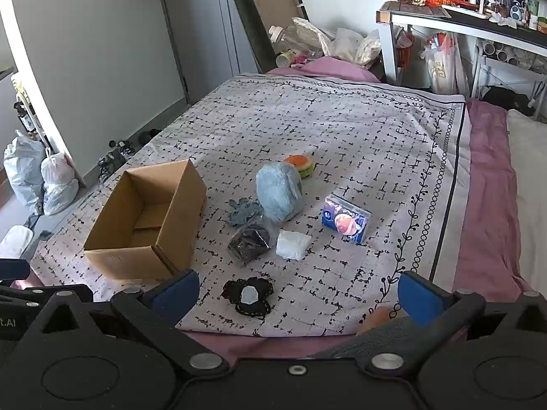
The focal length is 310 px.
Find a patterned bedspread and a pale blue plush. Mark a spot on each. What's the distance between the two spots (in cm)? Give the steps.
Patterned bedspread: at (388, 149), depth ≈ 62.4 cm
Pale blue plush: at (278, 181), depth ≈ 47.4 cm
Gap across the image ≈ 23.3 cm
Depth gap = 62.4 - 47.4 = 15.0 cm
Distance = √(gap across the image² + depth gap²) = √(23.3² + 15.0²) = 27.7 cm
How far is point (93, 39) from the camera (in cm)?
122.3
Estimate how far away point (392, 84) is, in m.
1.064
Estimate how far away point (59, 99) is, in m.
1.166
